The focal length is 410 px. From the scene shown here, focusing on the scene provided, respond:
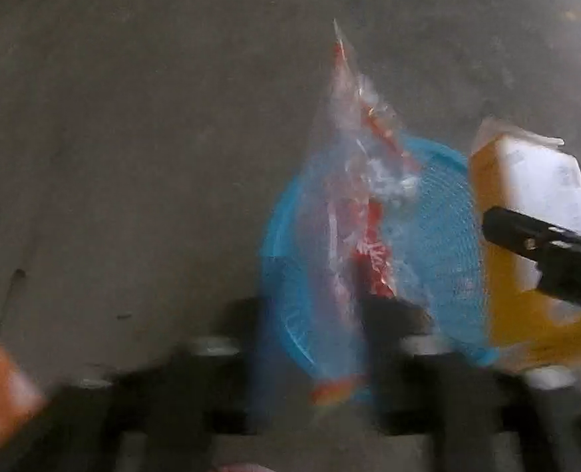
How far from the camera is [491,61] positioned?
632mm

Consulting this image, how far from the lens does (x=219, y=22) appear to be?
649mm

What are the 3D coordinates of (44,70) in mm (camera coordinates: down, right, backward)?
(-296, -486, -641)

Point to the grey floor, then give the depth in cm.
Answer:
[159, 25], 65.1 cm

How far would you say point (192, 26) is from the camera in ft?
2.128

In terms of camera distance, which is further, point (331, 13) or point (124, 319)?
point (331, 13)

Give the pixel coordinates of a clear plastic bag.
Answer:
(352, 171)

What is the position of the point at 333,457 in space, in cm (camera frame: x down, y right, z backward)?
(32.2, 5.5, -52.7)

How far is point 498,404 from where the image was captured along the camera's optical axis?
0.065 m

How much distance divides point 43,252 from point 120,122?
251 millimetres

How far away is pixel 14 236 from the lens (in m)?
0.587

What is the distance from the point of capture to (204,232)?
587 mm

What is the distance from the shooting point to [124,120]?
2.031ft

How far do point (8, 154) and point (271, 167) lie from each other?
0.495m

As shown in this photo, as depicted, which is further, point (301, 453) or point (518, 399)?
point (301, 453)

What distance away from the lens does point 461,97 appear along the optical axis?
2.028ft

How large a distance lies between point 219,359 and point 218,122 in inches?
22.75

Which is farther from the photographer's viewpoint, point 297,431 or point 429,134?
point 429,134

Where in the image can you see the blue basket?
(444, 237)

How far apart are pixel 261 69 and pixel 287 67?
0.044m
